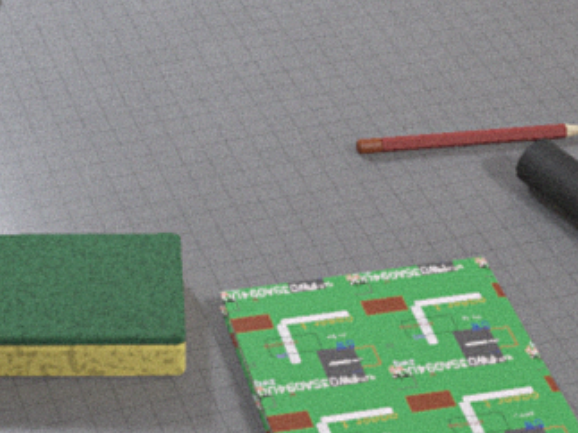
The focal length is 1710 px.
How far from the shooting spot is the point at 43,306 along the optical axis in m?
0.757

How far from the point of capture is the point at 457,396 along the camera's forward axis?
751mm

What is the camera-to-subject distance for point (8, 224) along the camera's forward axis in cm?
84.1

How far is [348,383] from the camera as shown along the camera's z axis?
753 mm

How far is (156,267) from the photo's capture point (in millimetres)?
783

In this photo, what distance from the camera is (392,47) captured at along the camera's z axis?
0.986m

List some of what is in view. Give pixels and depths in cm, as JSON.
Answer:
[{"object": "pencil", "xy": [467, 138], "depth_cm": 90.9}]

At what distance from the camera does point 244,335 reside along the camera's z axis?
77.3cm
